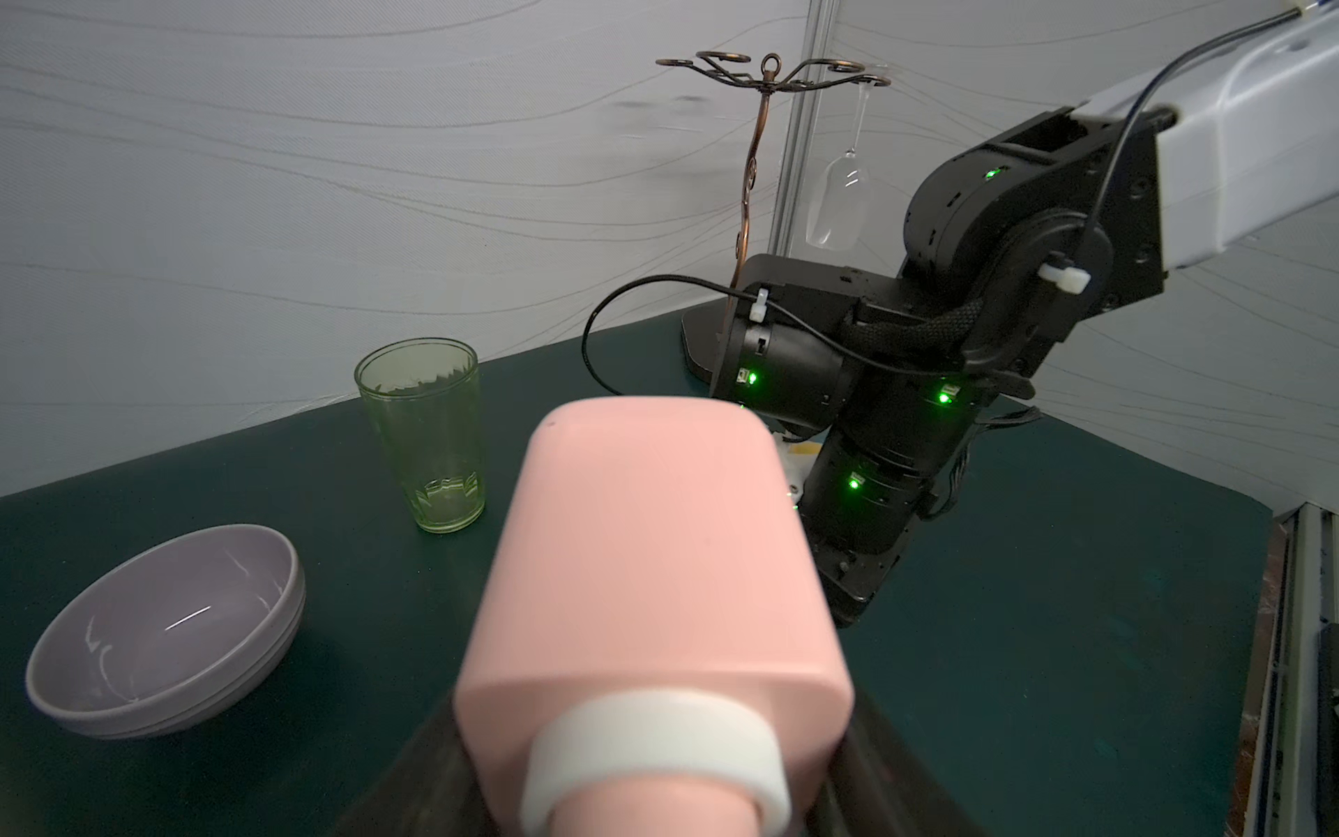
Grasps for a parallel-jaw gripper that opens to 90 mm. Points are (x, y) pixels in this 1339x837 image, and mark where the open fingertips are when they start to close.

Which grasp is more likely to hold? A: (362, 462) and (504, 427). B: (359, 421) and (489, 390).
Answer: B

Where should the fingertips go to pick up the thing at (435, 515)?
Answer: [[358, 414], [487, 386]]

